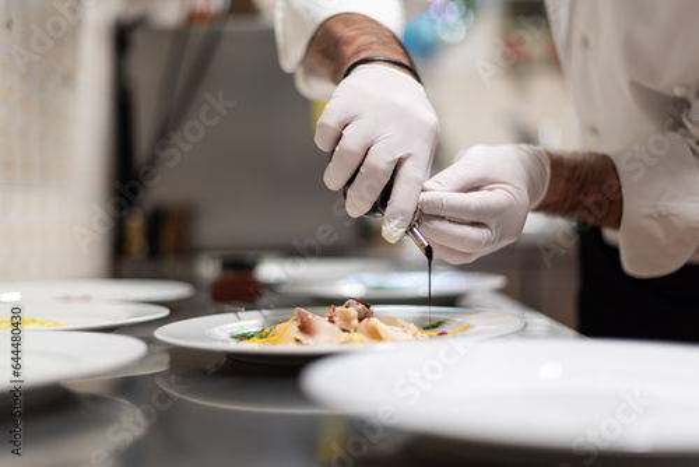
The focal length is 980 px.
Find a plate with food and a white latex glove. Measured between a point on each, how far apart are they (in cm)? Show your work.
Plate with food: at (332, 330), depth ≈ 68.6 cm
White latex glove: at (379, 141), depth ≈ 83.7 cm
Offset across the image ≈ 15.1 cm
Depth offset = 83.7 - 68.6 = 15.1 cm
Total distance = √(offset across the image² + depth offset²) = √(15.1² + 15.1²) = 21.4 cm
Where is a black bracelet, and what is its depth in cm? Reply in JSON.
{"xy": [382, 60], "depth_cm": 92.7}
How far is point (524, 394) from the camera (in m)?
0.582
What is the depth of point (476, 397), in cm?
58.0
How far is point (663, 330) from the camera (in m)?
1.030
